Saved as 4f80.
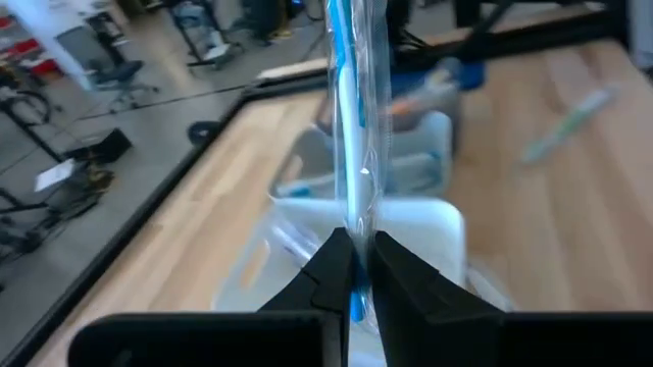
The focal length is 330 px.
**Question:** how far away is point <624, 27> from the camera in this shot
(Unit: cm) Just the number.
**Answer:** 49.5

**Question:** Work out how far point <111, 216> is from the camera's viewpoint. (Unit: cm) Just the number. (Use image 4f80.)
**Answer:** 238.8

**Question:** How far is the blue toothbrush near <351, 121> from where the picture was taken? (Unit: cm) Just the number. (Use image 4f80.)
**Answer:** 9.9

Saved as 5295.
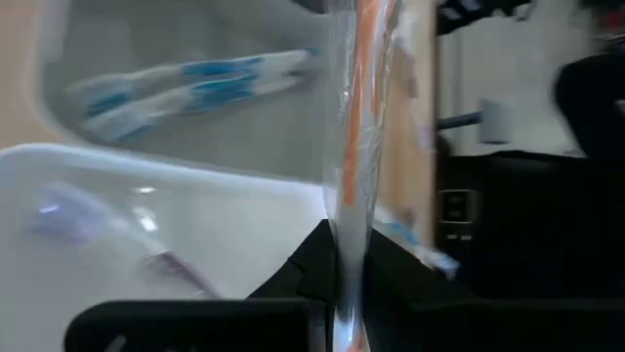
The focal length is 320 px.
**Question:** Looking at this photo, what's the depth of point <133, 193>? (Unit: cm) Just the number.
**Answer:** 18.6

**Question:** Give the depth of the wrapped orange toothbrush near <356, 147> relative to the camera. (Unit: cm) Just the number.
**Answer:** 7.4

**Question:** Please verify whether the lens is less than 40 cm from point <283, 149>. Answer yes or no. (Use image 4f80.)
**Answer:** No.

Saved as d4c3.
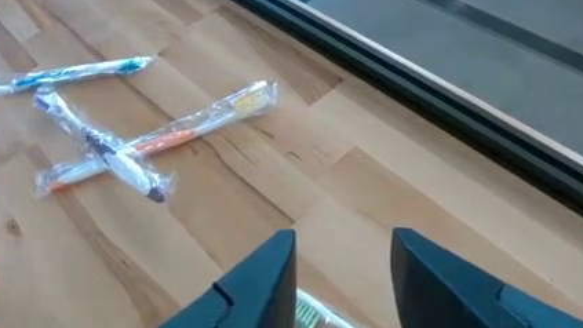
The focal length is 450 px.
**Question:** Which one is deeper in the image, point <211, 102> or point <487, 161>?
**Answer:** point <211, 102>

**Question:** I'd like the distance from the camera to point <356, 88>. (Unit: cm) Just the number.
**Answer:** 36.6

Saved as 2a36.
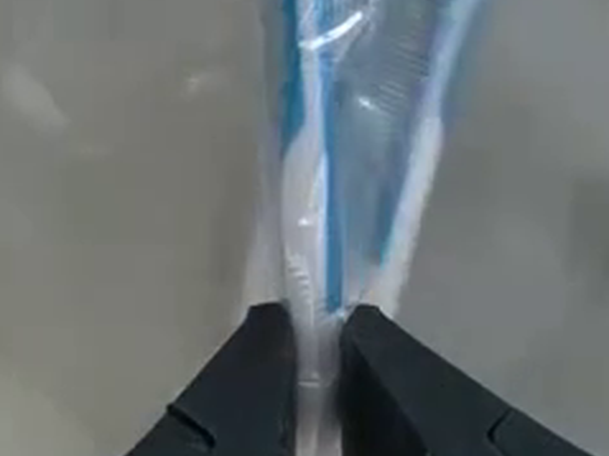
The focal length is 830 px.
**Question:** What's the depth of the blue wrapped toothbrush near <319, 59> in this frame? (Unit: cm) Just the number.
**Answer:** 10.6

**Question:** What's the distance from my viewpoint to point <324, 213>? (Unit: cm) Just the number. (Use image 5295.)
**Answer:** 30.7

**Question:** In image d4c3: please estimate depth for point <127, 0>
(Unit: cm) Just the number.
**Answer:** 49.6

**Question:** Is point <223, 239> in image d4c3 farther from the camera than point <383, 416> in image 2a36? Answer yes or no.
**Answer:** Yes.

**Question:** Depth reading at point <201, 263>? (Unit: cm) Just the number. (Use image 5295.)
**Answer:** 22.6

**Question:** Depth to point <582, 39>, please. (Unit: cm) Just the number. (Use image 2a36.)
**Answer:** 14.2

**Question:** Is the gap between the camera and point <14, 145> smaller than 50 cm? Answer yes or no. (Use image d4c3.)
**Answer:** Yes.

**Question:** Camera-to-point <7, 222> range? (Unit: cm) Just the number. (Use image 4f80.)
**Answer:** 271.8

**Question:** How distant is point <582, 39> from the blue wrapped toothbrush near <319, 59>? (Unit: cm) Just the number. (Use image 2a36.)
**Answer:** 5.8

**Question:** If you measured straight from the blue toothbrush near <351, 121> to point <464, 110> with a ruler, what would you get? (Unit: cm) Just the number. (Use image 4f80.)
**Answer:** 46.5

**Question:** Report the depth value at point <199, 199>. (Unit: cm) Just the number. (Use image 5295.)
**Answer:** 22.9

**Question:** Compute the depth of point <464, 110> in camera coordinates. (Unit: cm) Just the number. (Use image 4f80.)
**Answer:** 50.7

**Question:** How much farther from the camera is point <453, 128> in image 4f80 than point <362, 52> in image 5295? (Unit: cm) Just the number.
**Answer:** 41.4

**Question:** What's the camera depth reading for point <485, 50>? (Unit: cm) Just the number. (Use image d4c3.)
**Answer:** 153.7

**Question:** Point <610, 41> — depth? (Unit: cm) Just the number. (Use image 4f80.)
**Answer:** 51.6

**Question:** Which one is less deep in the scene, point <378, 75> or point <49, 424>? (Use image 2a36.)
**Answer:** point <378, 75>

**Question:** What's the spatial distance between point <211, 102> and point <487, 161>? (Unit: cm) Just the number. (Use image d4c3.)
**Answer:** 22.2

